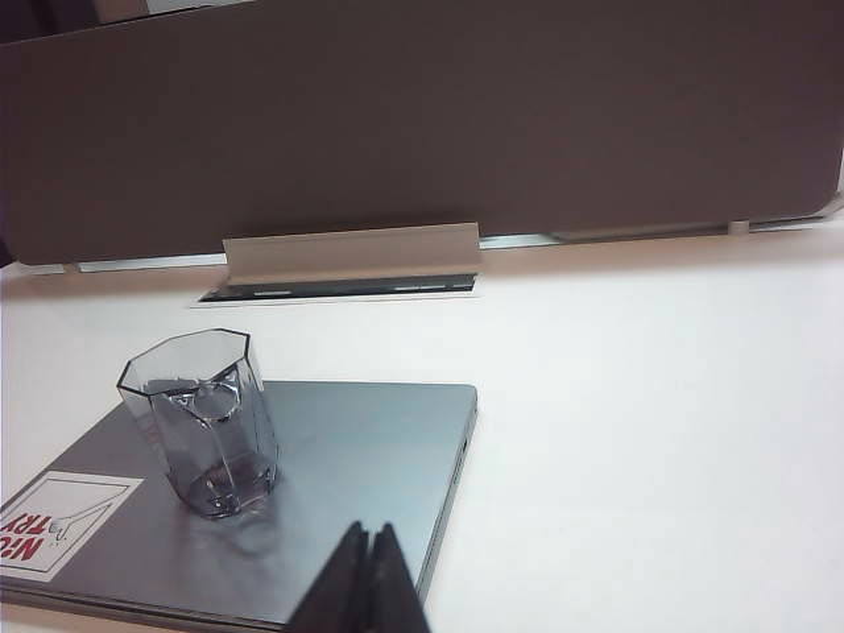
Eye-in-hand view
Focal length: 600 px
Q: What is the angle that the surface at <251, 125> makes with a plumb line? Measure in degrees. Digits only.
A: 6
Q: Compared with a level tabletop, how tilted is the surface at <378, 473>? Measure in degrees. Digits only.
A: 0
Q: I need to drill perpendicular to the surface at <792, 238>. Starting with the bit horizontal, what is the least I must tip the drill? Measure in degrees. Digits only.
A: 90
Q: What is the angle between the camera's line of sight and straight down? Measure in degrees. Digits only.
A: 64
